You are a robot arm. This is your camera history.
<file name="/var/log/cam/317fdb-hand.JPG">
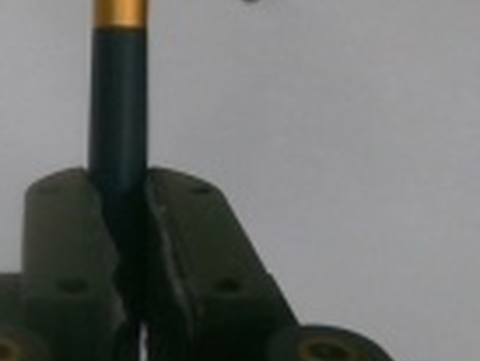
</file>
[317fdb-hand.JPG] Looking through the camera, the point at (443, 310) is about 240 millimetres away.
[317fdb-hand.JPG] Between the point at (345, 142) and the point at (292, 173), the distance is 26 millimetres.
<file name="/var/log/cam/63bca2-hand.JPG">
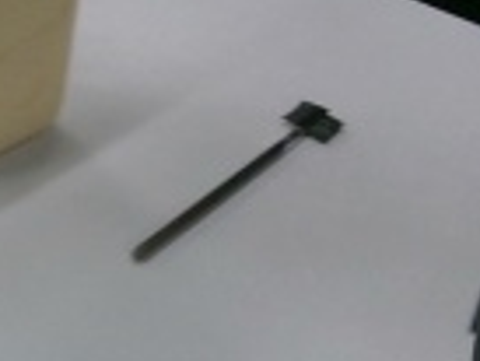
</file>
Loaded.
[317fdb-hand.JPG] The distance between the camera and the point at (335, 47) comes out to 283 millimetres.
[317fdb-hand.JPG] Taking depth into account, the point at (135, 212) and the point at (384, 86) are 206 millimetres apart.
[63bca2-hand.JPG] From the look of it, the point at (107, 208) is 319 millimetres from the camera.
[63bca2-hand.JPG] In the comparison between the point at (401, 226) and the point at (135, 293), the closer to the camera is the point at (135, 293).
